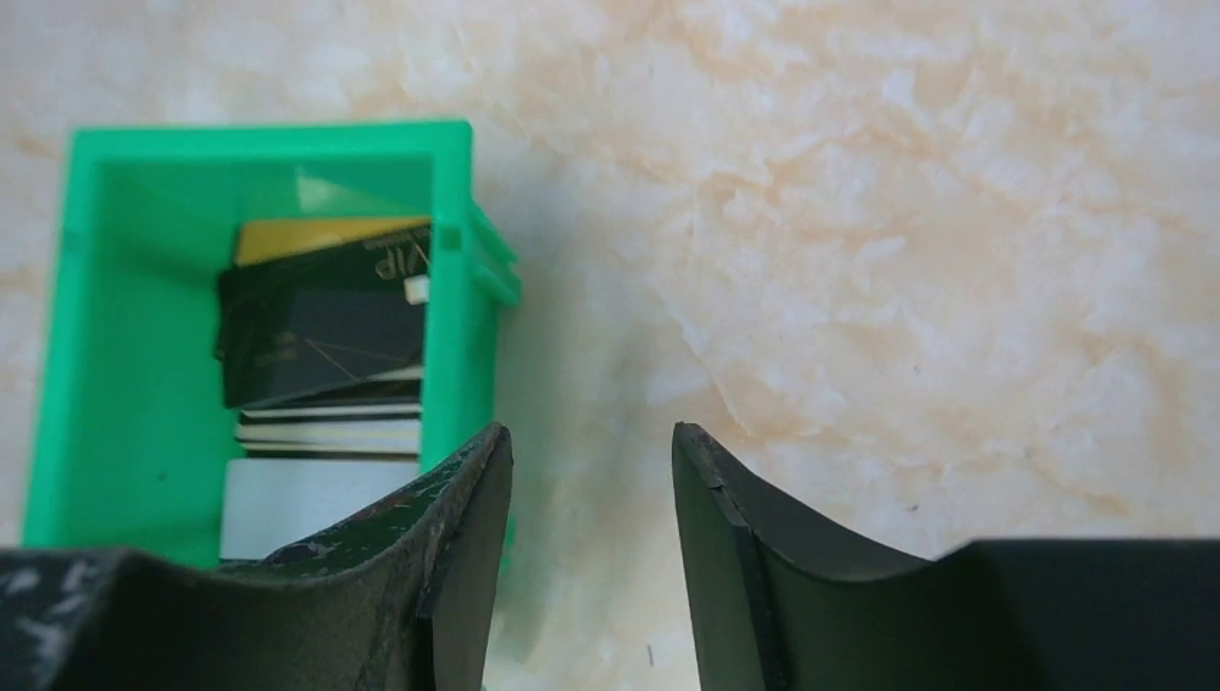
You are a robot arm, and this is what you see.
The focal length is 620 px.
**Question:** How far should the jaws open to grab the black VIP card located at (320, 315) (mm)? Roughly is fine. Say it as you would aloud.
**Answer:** Seventy millimetres.

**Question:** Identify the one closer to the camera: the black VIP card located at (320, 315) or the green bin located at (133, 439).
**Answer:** The green bin.

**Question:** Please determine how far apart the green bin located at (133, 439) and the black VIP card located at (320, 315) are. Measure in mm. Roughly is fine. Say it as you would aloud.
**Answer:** Sixty-six millimetres.

